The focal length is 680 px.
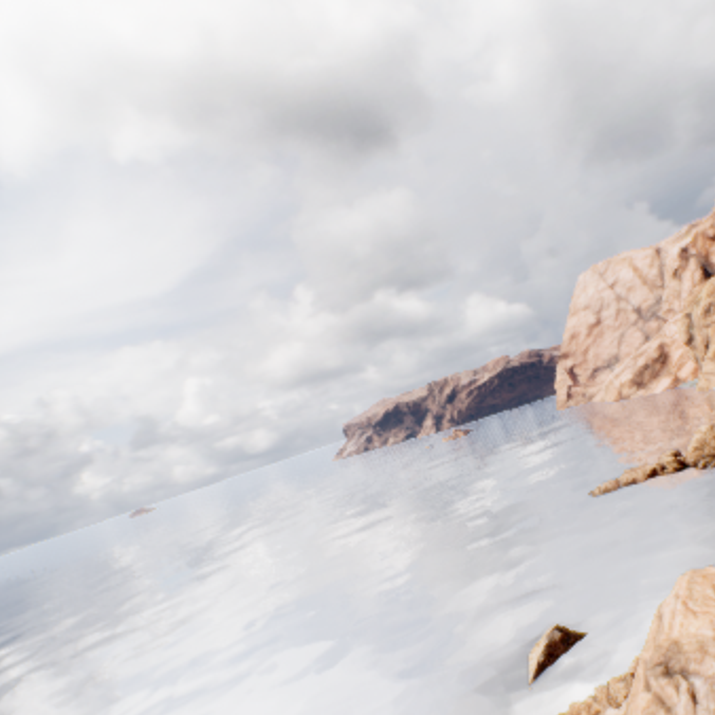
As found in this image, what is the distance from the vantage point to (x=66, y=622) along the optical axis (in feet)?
262

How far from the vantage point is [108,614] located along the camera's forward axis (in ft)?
247

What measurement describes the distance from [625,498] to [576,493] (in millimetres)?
7245

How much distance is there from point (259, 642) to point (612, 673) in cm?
2696

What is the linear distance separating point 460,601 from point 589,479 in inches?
1014

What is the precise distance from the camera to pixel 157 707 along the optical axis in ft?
122

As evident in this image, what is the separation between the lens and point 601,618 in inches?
1049

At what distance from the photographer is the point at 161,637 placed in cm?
5429

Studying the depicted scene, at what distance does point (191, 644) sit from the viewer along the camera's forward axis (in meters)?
48.8

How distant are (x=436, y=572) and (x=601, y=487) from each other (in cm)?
1554

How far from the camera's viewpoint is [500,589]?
117 feet

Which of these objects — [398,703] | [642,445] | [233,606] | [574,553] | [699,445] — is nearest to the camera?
[398,703]

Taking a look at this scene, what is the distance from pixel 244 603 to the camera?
184 feet

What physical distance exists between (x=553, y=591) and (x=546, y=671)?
352 inches

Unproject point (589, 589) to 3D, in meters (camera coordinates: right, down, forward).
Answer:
(11.42, 11.45, 30.64)

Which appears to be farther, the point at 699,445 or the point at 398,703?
the point at 699,445

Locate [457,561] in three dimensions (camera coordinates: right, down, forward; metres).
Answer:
(7.09, 14.30, 44.86)

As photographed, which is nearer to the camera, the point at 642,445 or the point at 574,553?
the point at 574,553

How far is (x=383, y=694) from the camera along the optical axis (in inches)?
1078

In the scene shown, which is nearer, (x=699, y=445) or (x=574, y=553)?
(x=574, y=553)

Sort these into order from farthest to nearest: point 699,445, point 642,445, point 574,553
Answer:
point 642,445 > point 699,445 > point 574,553

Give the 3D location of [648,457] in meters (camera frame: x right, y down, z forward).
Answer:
(26.27, 9.12, 56.74)

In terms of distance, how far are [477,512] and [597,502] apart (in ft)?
47.0
